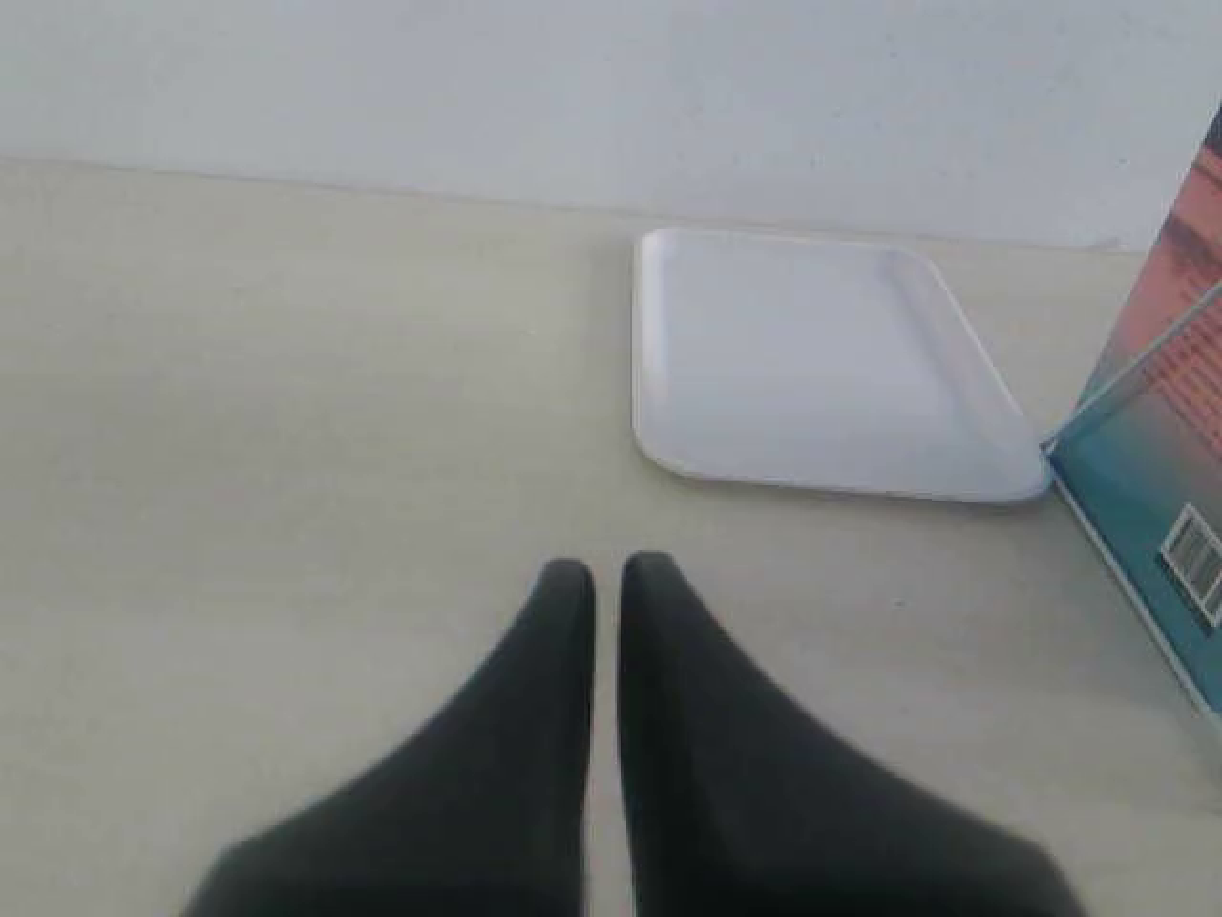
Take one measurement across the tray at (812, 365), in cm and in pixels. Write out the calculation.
Physical size ≈ 19.8 cm
Edge pixels: (632, 349), (1001, 379)
Apparent size = √((1001 − 632)² + (379 − 349)²) = 370 px
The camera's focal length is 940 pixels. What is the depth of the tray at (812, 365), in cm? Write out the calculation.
Distance = focal length × physical size ÷ apparent size = 940 × 19.8 ÷ 370 = 50.3 cm
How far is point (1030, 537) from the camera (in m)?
0.411
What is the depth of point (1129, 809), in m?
0.305
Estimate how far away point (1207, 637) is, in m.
0.338
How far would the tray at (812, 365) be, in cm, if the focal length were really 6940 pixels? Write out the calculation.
Distance = focal length × physical size ÷ apparent size = 6940 × 19.8 ÷ 370 = 371.4 cm
